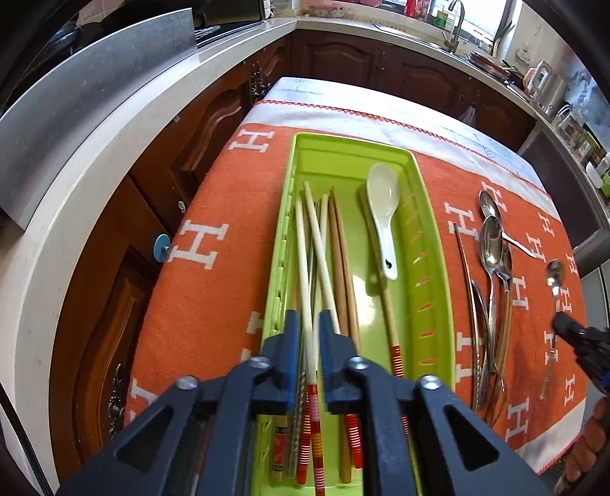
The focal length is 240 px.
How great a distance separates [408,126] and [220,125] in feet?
1.029

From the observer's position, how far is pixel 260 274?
18.0cm

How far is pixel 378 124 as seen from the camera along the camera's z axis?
291mm

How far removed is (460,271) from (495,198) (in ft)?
0.565

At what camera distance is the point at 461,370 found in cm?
15.1

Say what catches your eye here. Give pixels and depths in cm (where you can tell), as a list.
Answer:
- white countertop [76,160]
- orange cloth [214,267]: 17.9 cm
- pale chopstick [302,245]: 18.0 cm
- white ceramic spoon [385,214]: 19.9 cm
- green tray [431,263]: 15.4 cm

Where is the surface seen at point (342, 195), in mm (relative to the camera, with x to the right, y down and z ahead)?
(38, -61, 219)

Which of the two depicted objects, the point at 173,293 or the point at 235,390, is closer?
the point at 235,390

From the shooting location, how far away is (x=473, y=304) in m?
0.175

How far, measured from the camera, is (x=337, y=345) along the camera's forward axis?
91 millimetres

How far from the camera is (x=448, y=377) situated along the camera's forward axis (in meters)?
0.109

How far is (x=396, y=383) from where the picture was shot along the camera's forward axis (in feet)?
0.241

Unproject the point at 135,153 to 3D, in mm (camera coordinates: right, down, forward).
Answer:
(-148, -92, 151)

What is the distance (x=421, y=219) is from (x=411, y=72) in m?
0.841

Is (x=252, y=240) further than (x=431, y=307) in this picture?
Yes

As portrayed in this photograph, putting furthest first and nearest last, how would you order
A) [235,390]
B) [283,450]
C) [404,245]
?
1. [404,245]
2. [283,450]
3. [235,390]

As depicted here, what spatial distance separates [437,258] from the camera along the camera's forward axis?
148mm

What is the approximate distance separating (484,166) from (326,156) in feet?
0.971
